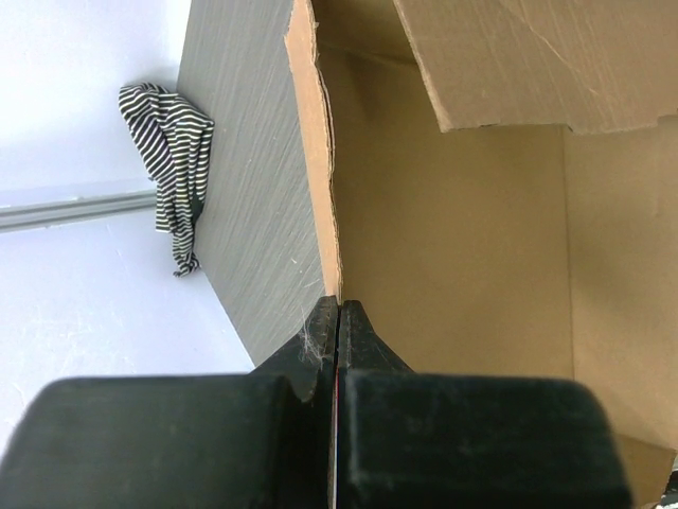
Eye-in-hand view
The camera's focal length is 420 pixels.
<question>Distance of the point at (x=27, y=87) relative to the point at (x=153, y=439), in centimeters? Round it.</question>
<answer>It comes to 72 cm.</answer>
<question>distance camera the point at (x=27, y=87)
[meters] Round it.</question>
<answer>Maybe 0.56 m.</answer>
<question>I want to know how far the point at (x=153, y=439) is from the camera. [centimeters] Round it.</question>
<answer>Its depth is about 3 cm.</answer>
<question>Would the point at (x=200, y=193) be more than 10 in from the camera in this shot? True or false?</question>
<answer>True</answer>
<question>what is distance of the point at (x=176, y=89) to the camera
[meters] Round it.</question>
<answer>Depth: 0.66 m.</answer>
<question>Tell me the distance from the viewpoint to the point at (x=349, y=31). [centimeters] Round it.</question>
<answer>It's 17 cm away.</answer>
